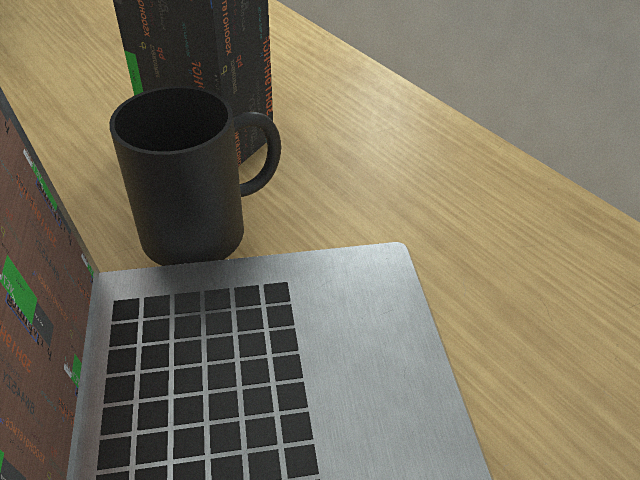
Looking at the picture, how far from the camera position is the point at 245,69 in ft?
1.499

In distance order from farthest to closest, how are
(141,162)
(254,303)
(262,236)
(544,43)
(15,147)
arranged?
(544,43), (262,236), (254,303), (141,162), (15,147)

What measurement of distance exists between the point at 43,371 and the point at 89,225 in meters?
0.179

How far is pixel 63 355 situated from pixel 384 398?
17.5 cm

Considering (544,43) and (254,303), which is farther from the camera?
(544,43)

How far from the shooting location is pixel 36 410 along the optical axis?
278mm

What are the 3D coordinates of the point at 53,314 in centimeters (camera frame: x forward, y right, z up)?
(31.6, -13.9, -3.9)

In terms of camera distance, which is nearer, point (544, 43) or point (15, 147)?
point (15, 147)

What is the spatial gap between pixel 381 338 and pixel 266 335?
7.0 centimetres

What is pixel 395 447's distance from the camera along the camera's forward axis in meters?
0.319

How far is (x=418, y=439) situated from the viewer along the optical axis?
32.3 centimetres

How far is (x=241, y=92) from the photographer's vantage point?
464mm

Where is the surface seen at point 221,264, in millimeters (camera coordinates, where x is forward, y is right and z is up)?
(409, -67, -17)

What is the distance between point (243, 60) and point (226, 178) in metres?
0.113

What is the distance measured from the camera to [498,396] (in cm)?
35.6

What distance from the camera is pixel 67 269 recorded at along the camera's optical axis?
34.6cm

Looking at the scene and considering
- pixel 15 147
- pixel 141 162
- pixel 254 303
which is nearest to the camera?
pixel 15 147

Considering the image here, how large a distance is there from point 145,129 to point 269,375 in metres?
0.188

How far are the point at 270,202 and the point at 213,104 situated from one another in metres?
0.099

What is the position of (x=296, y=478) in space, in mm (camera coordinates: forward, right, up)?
(307, -12, -121)

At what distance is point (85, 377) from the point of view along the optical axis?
0.345m

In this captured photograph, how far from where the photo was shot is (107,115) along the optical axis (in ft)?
1.813

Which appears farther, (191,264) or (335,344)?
(191,264)
